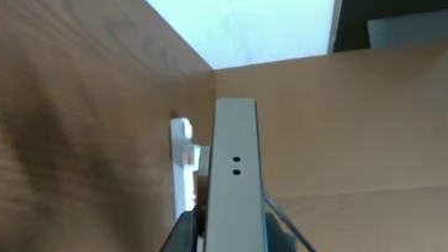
Tell me how far into the scene point (325, 123) sits, measured from the camera. Use inches. -> 45.3 inches
Who's closer to the camera, point (87, 10) or point (389, 123)? -> point (87, 10)
Can you estimate how far point (87, 10) is from point (309, 68)? Use inches. -> 31.6 inches
Point (291, 204) to point (352, 217), how far? Use inches. -> 6.7 inches
